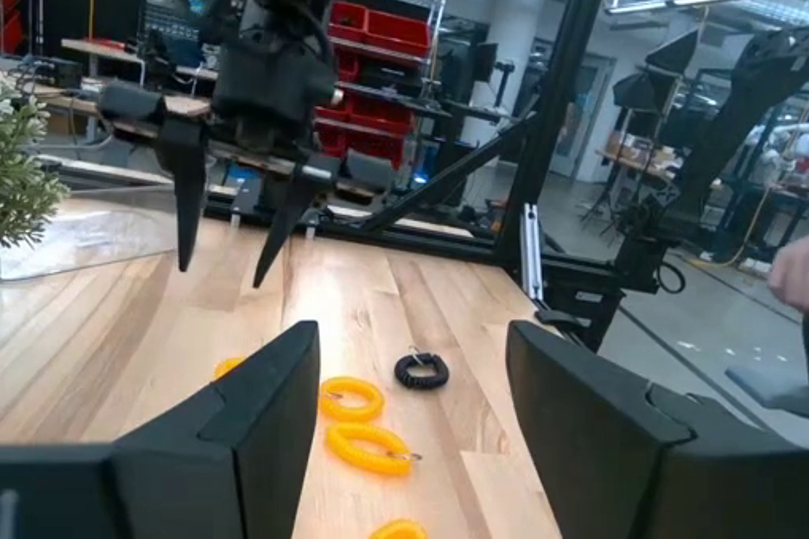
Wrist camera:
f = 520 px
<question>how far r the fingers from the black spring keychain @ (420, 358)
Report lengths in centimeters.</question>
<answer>38</answer>
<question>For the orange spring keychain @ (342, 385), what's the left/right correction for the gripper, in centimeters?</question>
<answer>left by 3</answer>
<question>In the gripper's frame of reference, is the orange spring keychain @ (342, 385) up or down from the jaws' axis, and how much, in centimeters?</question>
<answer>down by 19</answer>
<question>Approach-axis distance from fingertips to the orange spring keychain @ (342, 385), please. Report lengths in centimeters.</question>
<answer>26</answer>
